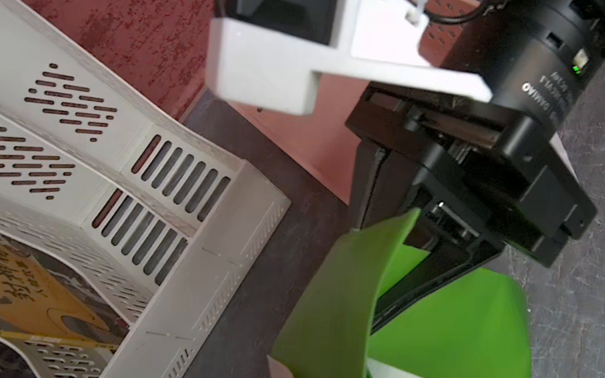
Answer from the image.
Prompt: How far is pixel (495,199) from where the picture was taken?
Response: Maybe 14.3 centimeters.

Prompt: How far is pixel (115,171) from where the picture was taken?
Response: Maybe 57.2 centimeters.

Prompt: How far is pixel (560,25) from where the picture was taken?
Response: Maybe 13.6 centimeters.

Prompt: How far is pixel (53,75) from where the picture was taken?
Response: Maybe 48.8 centimeters.

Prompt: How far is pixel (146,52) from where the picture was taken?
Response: Maybe 55.6 centimeters.

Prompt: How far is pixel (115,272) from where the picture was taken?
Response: Maybe 47.2 centimeters.

